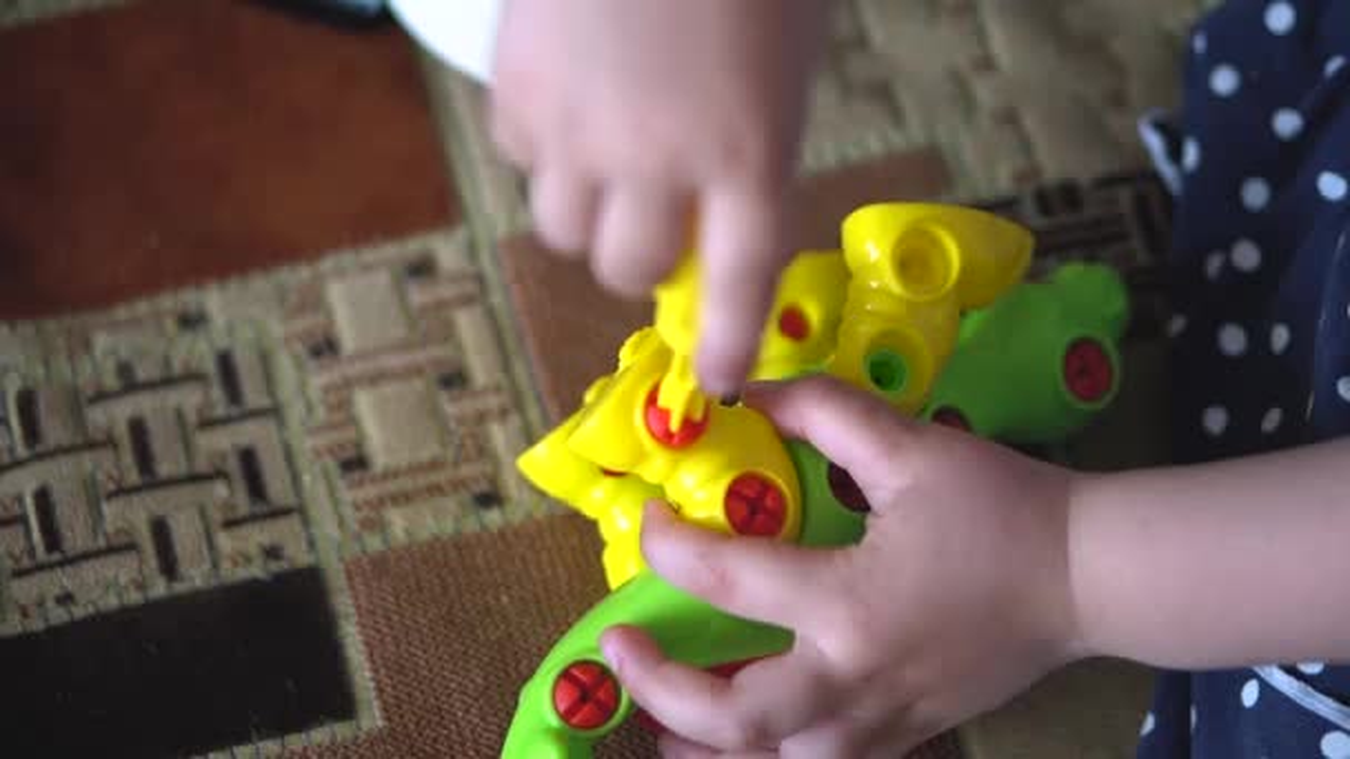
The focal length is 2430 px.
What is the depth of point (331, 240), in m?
0.67
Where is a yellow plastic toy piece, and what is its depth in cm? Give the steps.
Location: (802, 334)
Edge pixels: (567, 502), (1011, 223)
Apparent size = √((1011 − 567)² + (502 − 223)²) = 524 px
Physical size ≈ 12.0 cm
Depth = focal length × physical size / apparent size = 2430 × 12.0 / 524 = 55.6 cm
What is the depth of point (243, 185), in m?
0.68
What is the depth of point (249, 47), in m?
0.70
